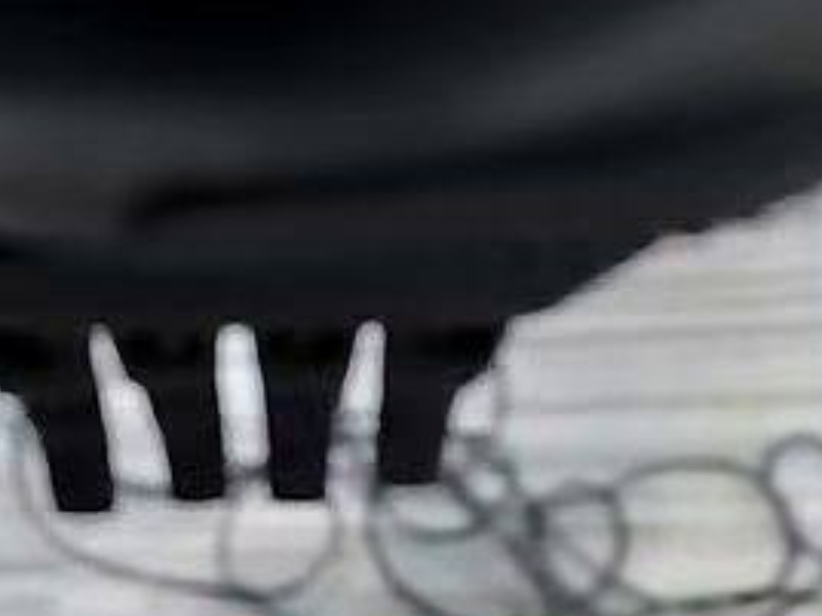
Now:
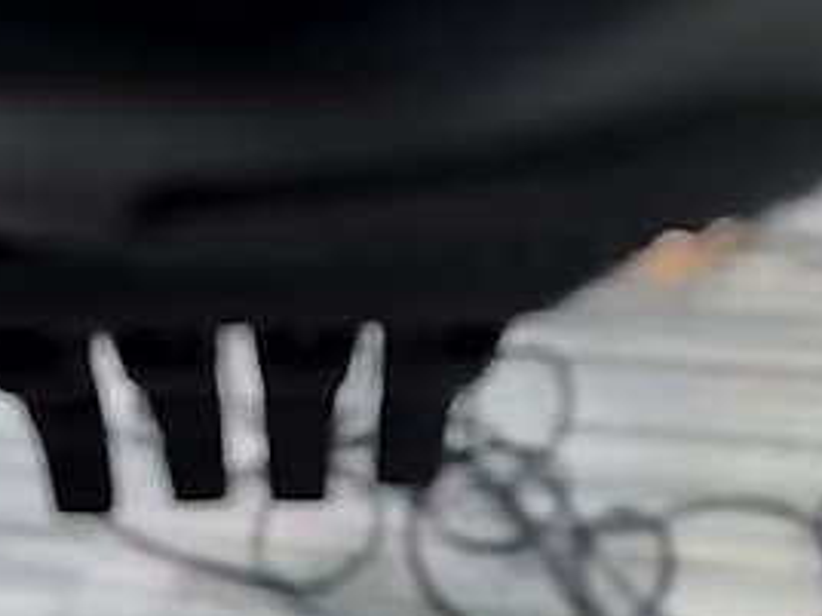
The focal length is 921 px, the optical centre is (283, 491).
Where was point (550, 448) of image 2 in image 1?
[493, 432]
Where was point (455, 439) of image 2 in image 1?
hidden
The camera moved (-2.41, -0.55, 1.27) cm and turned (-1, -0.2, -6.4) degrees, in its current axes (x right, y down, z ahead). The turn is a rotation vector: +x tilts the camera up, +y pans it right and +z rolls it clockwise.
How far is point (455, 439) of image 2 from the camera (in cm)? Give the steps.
Match in image 1: hidden, so can't triangulate
Estimated depth ≈ 62.7 cm
